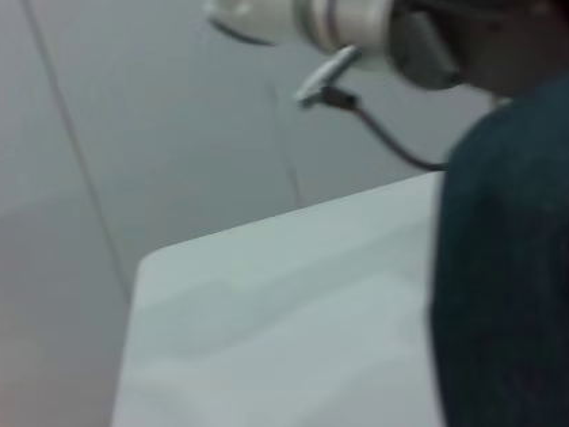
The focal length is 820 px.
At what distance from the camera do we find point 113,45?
1449mm

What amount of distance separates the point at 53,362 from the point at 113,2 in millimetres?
765

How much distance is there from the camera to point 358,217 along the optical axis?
69.7cm

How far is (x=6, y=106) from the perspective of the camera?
4.909ft

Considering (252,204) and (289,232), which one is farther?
(252,204)

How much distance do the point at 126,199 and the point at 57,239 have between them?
0.549 ft

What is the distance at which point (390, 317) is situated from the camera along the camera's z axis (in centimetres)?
51.2

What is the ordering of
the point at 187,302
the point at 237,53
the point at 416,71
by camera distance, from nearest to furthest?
the point at 416,71 < the point at 187,302 < the point at 237,53

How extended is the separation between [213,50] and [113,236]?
417 millimetres

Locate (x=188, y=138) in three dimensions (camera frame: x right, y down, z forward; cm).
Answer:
(-17.6, -13.8, 151.2)

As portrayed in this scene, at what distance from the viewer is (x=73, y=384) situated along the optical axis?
1730mm

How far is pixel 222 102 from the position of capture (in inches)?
58.41

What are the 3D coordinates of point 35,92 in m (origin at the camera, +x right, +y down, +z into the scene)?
(-0.453, -0.220, 1.486)

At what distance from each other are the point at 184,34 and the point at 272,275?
91.4cm

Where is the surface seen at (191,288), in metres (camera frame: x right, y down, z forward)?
(-0.072, 0.058, 0.628)

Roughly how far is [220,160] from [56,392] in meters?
0.647

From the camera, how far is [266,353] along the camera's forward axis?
50.2 centimetres

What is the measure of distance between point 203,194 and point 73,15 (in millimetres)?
394

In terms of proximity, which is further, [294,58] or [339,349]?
[294,58]

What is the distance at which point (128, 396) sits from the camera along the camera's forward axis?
0.486 meters

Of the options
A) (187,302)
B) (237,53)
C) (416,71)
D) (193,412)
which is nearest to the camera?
(416,71)

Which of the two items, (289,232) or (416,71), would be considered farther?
(289,232)

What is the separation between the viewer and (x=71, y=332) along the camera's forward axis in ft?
5.510
